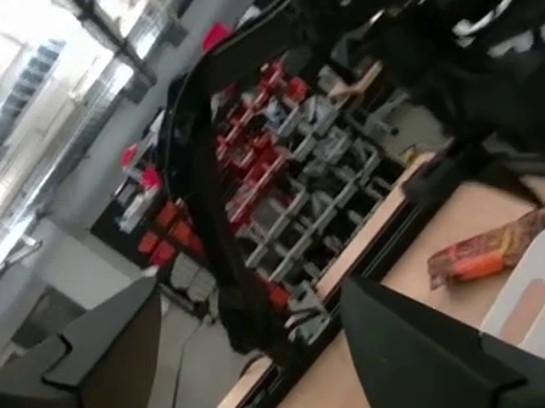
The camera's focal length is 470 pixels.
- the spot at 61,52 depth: 3741 mm.
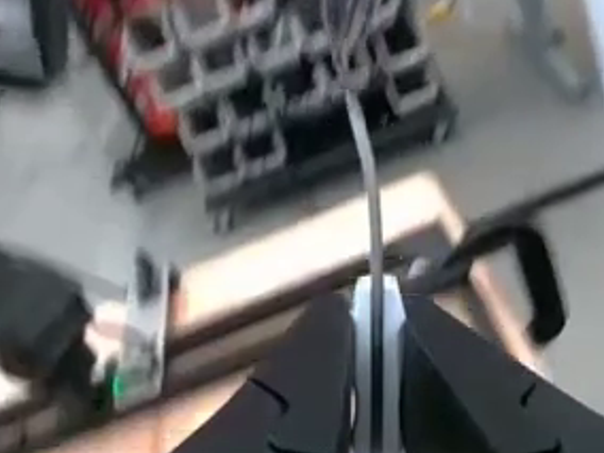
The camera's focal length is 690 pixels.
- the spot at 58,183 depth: 3209 mm.
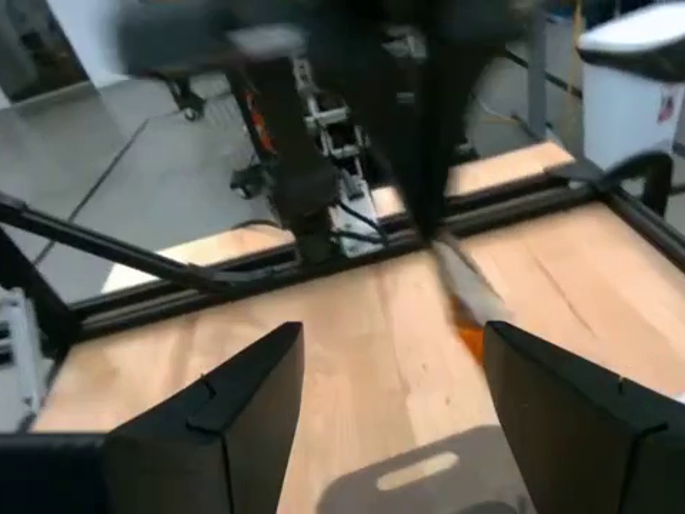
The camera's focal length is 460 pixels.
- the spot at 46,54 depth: 4806 mm.
